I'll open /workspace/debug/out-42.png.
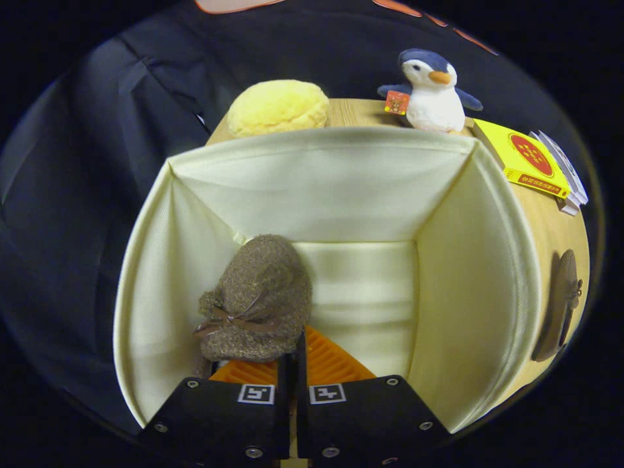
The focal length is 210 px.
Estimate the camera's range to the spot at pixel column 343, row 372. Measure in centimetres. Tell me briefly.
Maybe 7.9 centimetres.
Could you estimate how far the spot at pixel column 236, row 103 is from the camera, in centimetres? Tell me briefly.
Looks like 25.9 centimetres.
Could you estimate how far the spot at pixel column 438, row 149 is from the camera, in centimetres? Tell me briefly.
Maybe 9.9 centimetres.
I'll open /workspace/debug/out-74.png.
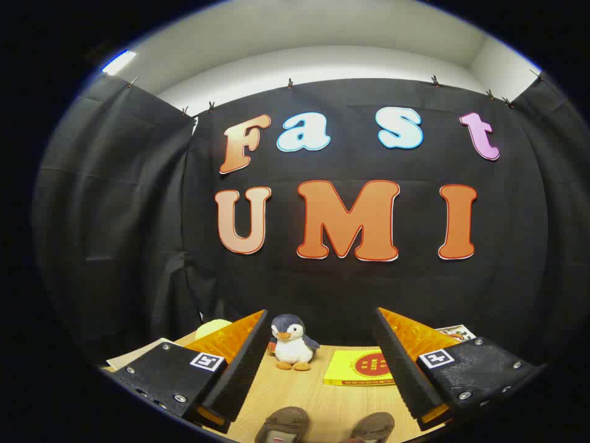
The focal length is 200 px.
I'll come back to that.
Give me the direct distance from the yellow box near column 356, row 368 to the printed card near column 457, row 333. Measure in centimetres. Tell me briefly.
My estimate is 36.6 centimetres.
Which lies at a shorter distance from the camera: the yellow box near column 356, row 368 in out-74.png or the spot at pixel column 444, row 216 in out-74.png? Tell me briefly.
The yellow box near column 356, row 368 in out-74.png is nearer.
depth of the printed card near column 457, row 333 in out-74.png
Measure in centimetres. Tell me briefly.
I'd estimate 39.1 centimetres.
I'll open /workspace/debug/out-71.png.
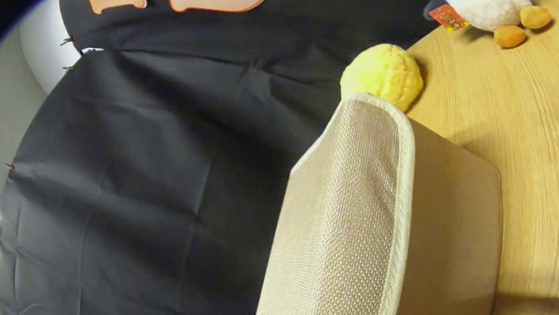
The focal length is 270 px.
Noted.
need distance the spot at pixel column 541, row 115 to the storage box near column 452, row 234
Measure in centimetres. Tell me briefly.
18.1 centimetres or so.
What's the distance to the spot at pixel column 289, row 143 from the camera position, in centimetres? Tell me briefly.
It's about 99.0 centimetres away.
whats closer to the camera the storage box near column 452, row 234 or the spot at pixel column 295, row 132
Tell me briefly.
The storage box near column 452, row 234 is the nearer one.
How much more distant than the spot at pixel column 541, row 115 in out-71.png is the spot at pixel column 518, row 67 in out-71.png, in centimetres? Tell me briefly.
That's about 4.3 centimetres.
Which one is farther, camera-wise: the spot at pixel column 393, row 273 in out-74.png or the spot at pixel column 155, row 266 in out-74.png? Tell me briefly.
The spot at pixel column 155, row 266 in out-74.png lies farther out.
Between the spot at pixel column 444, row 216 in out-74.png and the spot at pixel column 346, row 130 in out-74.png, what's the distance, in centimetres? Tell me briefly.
It's about 54.6 centimetres.
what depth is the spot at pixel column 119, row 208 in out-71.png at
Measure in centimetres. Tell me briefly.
Depth: 78.3 centimetres.
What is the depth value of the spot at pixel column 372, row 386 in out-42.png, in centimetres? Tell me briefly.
Around 6.0 centimetres.
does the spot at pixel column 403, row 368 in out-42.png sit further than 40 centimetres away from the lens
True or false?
false
